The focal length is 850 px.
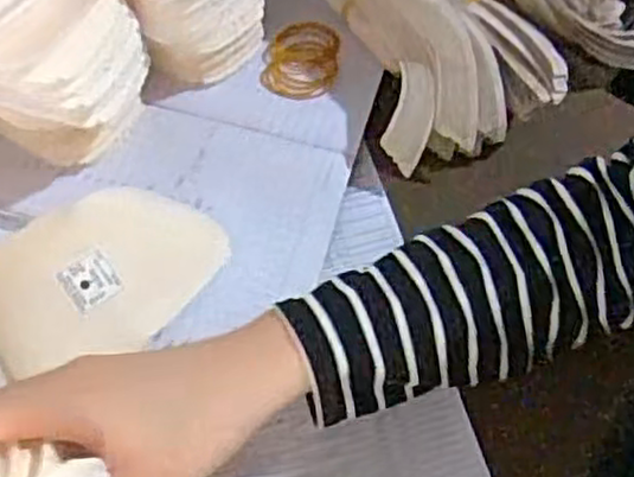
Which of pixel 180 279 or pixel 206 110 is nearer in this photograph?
pixel 180 279

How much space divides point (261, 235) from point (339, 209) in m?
0.051

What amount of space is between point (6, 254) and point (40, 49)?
0.384 feet

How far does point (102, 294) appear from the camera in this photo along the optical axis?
47.1 cm

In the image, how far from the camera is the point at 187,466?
0.373m

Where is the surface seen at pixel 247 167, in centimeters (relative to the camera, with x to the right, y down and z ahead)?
(-4.4, -4.5, 53.9)

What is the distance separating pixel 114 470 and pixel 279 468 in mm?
106

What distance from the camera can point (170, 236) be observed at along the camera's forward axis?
1.646 ft

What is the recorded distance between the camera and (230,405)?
1.236 feet

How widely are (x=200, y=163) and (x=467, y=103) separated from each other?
0.172 metres

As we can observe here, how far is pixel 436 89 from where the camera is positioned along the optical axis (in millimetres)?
526

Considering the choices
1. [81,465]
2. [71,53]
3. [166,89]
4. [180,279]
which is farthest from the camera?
[166,89]

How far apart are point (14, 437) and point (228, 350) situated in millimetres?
96

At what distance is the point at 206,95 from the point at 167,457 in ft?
0.871

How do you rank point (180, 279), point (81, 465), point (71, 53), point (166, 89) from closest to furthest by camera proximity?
point (81, 465)
point (71, 53)
point (180, 279)
point (166, 89)

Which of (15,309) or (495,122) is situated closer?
(15,309)

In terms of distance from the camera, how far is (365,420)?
44.8 cm

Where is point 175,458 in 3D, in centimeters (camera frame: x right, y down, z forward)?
(-6.0, 9.4, 37.1)

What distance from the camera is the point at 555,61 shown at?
0.525 meters

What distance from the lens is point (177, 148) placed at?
21.18 inches

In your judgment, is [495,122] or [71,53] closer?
[71,53]

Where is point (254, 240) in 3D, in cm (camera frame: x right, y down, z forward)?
(-3.8, 0.1, 51.5)

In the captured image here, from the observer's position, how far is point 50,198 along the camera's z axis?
52.1cm
